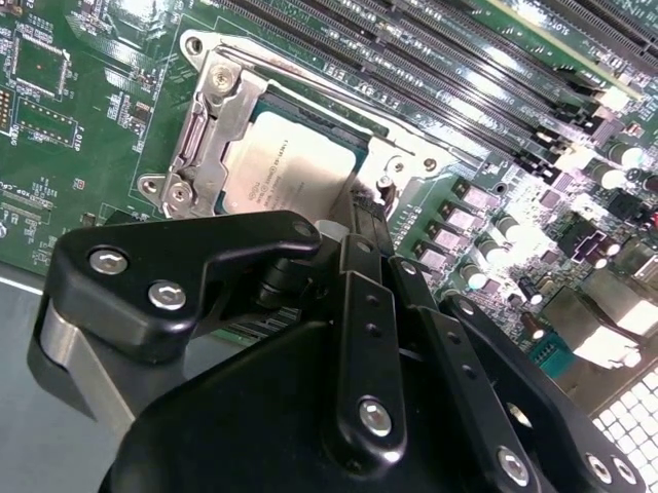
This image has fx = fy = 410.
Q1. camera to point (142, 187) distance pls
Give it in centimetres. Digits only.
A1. 15.8

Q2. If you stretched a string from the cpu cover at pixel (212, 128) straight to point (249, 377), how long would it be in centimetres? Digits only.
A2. 10.0

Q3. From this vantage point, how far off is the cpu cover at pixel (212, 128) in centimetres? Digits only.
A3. 14.3

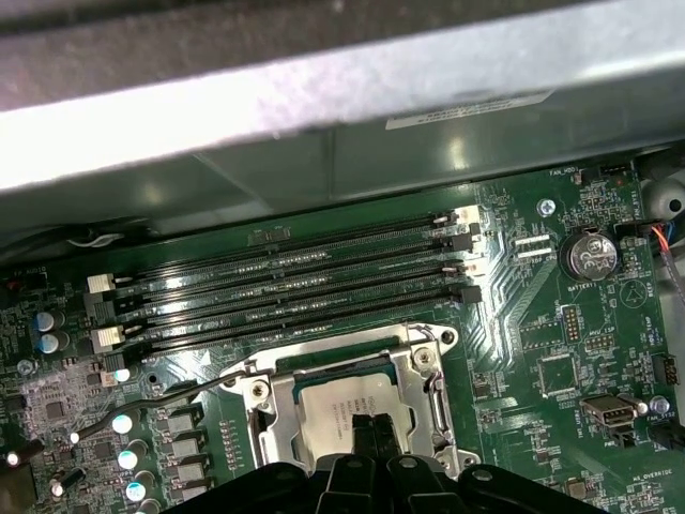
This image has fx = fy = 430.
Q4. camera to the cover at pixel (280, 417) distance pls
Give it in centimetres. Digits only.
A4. 16.4

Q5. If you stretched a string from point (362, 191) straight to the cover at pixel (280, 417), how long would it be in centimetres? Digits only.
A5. 9.3

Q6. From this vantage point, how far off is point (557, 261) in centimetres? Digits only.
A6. 18.2

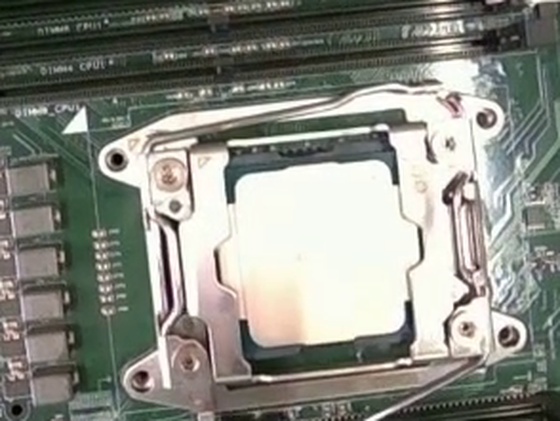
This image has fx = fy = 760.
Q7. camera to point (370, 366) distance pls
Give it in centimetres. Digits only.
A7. 19.6

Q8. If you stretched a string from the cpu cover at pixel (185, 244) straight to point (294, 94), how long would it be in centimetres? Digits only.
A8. 4.6

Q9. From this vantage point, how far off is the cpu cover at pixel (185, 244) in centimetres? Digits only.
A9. 18.5

